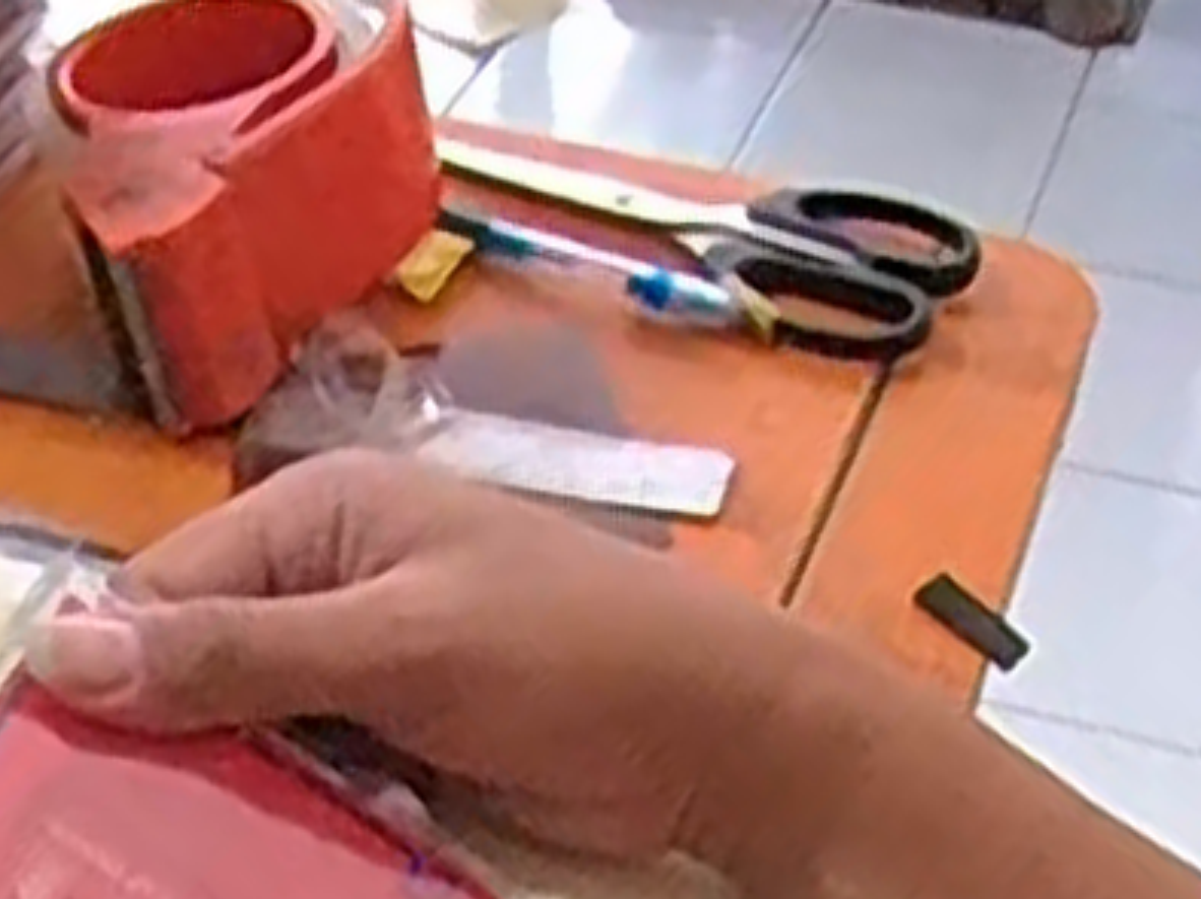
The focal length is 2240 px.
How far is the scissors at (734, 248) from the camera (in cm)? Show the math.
Edge pixels: (441, 166), (980, 234)
True size across the line of sight ≈ 15.8 cm
Size in the image = √((980 − 441)² + (234 − 166)²) = 543 px
Depth = focal length × true size ÷ size in the image = 2240 × 15.8 ÷ 543 = 65.2 cm
